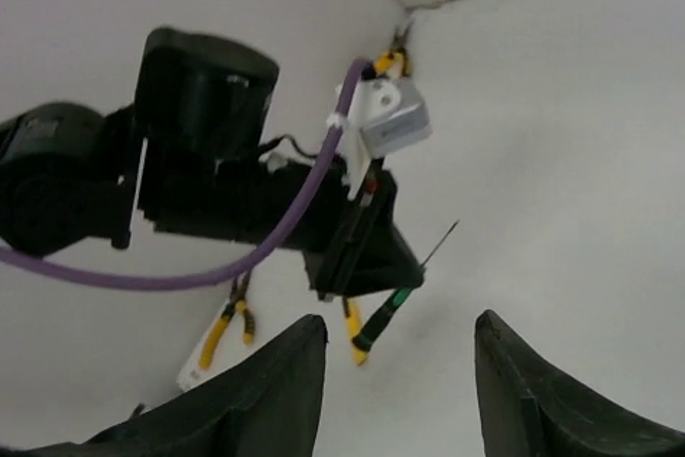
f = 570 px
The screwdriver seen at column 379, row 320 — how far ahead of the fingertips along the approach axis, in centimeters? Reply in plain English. Ignoring sideways offset, the screwdriver seen at column 379, row 320 is ahead of the fingertips along the approach axis by 17.8 centimeters.
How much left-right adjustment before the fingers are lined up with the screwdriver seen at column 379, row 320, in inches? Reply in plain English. Compared with the fingertips, the screwdriver seen at column 379, row 320 sits off to the side by 1.1 inches to the left.
